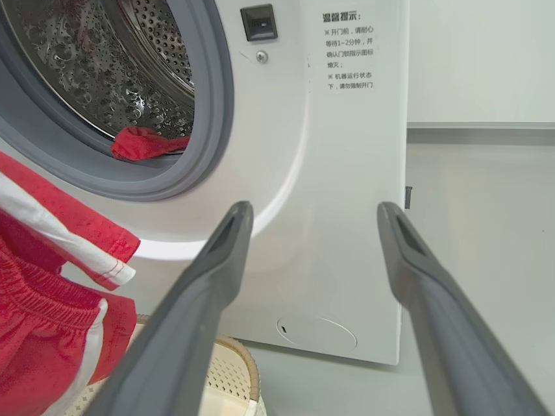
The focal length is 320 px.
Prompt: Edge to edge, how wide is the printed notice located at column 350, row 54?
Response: about 1.3 in

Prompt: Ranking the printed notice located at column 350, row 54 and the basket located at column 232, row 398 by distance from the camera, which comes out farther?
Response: the basket

